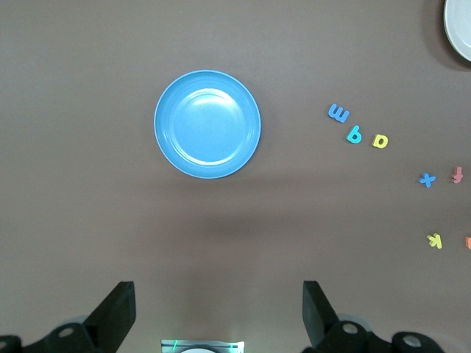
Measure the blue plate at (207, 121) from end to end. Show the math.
Physical span ≈ 19.8 cm
Edge pixels: (207, 70), (207, 178)
Span in pixels = 178 - 70 = 108 px
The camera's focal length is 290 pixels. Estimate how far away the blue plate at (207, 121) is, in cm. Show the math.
Depth = focal length * physical span / span in pixels = 290 * 19.8 / 108 = 53.2 cm
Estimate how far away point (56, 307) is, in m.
0.651
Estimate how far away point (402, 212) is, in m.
0.579
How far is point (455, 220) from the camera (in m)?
0.579
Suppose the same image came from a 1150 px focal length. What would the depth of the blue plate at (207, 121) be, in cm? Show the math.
Depth = focal length * physical span / span in pixels = 1150 * 19.8 / 108 = 210.8 cm
